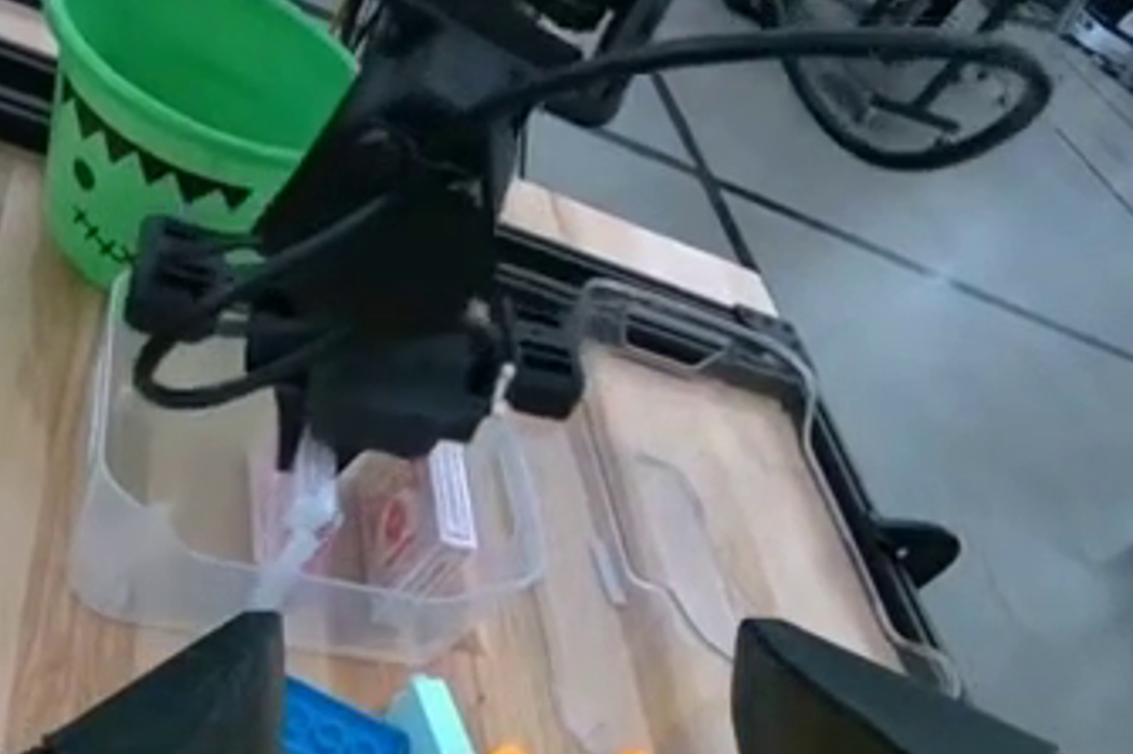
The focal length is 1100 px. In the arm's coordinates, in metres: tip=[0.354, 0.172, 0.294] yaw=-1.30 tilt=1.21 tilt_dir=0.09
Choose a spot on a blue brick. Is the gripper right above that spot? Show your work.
Blue brick: at (339, 742)
Going straight down, the gripper lands: below the picture
Gap right in the picture ≈ 0.096 m
Gap up in the picture ≈ 0.186 m
Picture right, in the arm's axes = (cos(yaw), sin(yaw)) = (cos(-1.30), sin(-1.30)) = (0.267, -0.964)
Picture up, in the arm's axes = (-sin(yaw), cos(yaw)) = (0.964, 0.267)
Move = gap right × picture right + gap up × picture up = 0.096 × (0.267, -0.964) + 0.186 × (0.964, 0.267) = (0.205, -0.043) m
New position = tip + move = (0.354, 0.172) + (0.205, -0.043) = (0.559, 0.129) m
Distance to move = √(0.205² + (-0.043)²) = 0.209 m
Lined up (within 0.02 m)? 0.209 ≥ 0.02, so no
